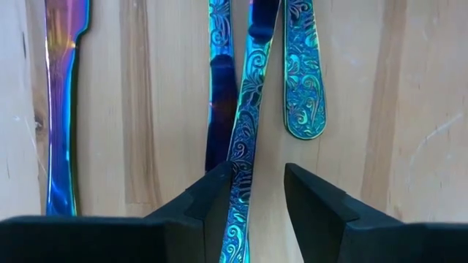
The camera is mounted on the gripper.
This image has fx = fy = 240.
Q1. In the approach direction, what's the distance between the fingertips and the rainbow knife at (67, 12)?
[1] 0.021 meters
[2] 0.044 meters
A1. [1]

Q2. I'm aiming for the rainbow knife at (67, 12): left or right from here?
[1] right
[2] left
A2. [2]

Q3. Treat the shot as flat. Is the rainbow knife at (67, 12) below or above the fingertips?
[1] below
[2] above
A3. [2]

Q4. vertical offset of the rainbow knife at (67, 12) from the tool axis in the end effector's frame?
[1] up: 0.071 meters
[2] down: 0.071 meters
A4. [1]

